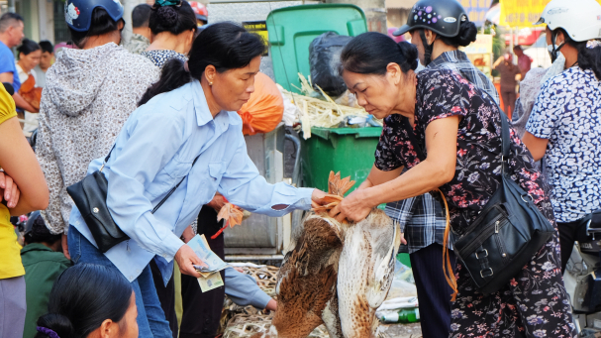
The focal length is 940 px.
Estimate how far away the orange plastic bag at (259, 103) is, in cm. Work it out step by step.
Endpoints: (260, 72), (260, 132)
Physical size ~ 36.7 cm
Size in pixels = 132 - 72 = 60 px
Depth = focal length * physical size / size in pixels = 940 * 36.7 / 60 = 575.0 cm
